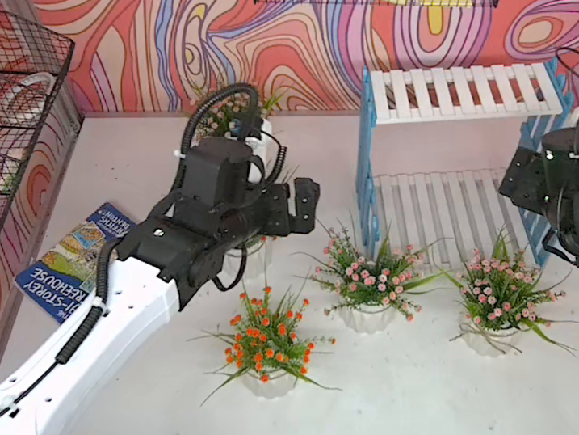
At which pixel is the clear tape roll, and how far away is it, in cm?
(26, 95), 89.1 cm
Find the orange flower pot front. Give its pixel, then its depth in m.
(262, 351), 0.749 m
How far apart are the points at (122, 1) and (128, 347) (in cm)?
75.4
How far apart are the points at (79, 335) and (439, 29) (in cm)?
87.4
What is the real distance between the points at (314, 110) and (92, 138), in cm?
46.9
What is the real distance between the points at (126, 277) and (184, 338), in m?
0.27
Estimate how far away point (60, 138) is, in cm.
121.8
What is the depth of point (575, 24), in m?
1.12
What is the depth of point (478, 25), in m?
1.12
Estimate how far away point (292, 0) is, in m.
1.08
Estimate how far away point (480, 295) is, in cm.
80.9
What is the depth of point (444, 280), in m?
0.85
